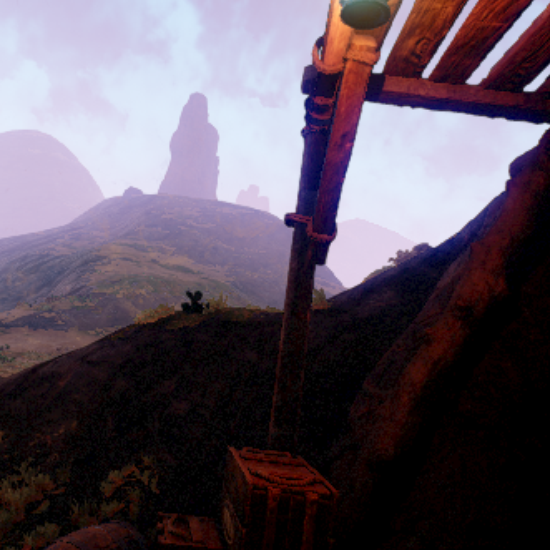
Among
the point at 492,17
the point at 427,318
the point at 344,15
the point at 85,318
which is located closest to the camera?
the point at 344,15

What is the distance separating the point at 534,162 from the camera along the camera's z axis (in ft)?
17.2

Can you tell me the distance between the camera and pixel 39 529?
5.56 metres

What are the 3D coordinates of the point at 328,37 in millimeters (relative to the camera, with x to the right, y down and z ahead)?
(370, -1676, 3582)

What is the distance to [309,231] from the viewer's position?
4.98 meters

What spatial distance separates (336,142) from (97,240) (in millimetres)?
74834

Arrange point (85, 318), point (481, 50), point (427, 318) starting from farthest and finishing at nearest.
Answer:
point (85, 318) → point (427, 318) → point (481, 50)

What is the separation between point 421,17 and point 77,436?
19.4 ft

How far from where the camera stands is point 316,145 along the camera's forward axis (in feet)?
16.8

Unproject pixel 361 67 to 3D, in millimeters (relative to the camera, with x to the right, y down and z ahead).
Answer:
(639, -1562, 3857)

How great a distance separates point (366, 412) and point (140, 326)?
15.2 feet

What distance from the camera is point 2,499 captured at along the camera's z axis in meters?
5.88

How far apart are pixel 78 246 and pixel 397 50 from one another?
70386mm

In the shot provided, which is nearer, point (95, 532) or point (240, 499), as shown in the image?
point (240, 499)

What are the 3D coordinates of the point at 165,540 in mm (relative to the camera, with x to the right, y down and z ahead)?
(-854, 1985, 4288)

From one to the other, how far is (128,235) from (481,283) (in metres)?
70.6

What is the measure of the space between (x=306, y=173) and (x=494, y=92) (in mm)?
1789

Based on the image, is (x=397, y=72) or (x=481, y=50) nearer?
(x=481, y=50)

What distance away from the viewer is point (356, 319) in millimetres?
7919

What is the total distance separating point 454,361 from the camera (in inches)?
193

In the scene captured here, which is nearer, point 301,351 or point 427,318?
point 301,351

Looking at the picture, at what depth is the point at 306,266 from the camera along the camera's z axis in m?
5.10

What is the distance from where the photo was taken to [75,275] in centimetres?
4935
